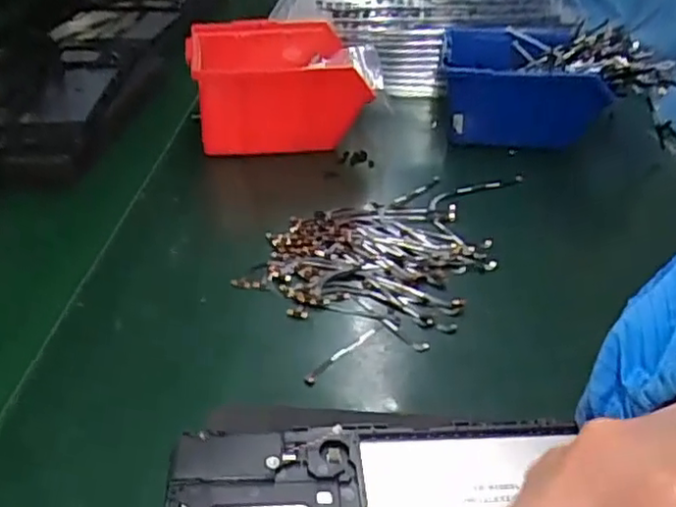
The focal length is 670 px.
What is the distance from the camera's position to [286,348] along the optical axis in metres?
0.332

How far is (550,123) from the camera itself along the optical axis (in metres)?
0.504

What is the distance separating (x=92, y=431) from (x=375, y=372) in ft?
0.432

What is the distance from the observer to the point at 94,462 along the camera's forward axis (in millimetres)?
272

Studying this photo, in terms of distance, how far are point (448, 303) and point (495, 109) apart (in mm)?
198

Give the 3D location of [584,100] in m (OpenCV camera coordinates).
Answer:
(0.171, -0.106, 0.492)

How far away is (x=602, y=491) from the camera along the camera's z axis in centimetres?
15.2

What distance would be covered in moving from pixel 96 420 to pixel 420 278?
187 millimetres

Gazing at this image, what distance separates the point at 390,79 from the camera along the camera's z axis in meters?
0.599

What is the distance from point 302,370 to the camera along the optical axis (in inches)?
12.55

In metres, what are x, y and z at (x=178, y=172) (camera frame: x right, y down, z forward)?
(-0.127, -0.064, 0.527)

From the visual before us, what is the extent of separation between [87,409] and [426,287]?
0.187 m

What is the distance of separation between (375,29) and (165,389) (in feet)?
1.309

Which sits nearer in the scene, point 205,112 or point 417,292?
point 417,292

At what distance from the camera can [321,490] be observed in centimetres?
22.3

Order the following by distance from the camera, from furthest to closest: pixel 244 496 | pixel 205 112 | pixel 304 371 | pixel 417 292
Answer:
pixel 205 112 → pixel 417 292 → pixel 304 371 → pixel 244 496

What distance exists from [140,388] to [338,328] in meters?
0.104

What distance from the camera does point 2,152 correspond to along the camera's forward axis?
473mm

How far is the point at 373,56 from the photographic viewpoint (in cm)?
58.0

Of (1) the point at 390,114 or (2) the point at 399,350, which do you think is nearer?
(2) the point at 399,350

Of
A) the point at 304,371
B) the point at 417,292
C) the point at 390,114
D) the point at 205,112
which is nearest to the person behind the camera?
the point at 304,371

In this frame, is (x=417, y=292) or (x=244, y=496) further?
(x=417, y=292)

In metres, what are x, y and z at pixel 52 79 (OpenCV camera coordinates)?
(-0.243, -0.147, 0.563)
